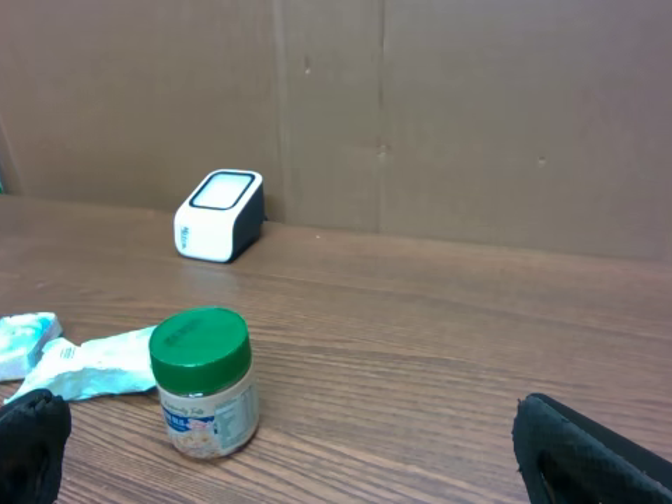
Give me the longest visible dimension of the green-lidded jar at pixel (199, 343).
About 10.1cm
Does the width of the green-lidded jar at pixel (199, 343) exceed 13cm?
Nope
